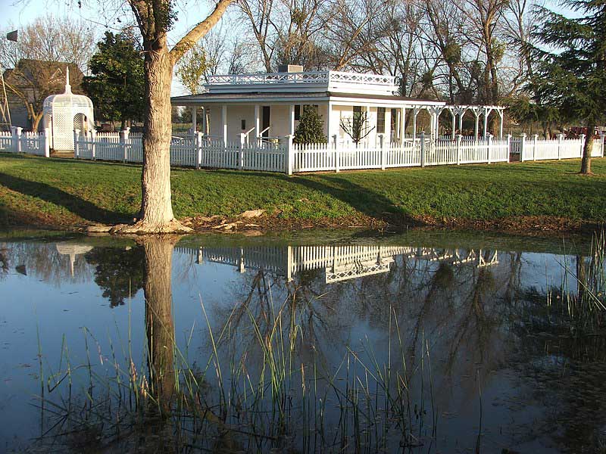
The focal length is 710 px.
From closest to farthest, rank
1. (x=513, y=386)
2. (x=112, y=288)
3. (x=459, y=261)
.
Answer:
1. (x=513, y=386)
2. (x=112, y=288)
3. (x=459, y=261)

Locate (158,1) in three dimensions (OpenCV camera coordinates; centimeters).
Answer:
(-289, -451, 1413)

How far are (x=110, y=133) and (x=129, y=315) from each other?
29.8 m

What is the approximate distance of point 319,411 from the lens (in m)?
6.27

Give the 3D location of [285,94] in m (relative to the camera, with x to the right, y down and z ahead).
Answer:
(-0.73, -5.47, 29.06)

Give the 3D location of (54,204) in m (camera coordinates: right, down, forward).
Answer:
(-6.61, -0.59, 18.77)

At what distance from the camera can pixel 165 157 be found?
52.9 ft

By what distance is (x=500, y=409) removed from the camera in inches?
251

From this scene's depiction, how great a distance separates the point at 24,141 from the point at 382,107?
17.3 m

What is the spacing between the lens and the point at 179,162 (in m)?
25.8

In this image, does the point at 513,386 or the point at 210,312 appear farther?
the point at 210,312

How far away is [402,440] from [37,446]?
9.57ft

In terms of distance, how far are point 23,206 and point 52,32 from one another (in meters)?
40.8

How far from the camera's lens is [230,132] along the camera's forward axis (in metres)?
33.4

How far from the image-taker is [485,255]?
13844 mm

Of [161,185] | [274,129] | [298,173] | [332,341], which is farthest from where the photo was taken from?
[274,129]

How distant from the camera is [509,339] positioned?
848 centimetres

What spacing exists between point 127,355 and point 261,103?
75.4 ft

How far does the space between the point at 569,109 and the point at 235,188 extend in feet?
41.5

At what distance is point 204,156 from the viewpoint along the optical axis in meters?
25.1

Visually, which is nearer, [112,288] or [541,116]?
[112,288]

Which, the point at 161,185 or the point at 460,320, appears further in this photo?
the point at 161,185

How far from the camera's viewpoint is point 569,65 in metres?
24.9
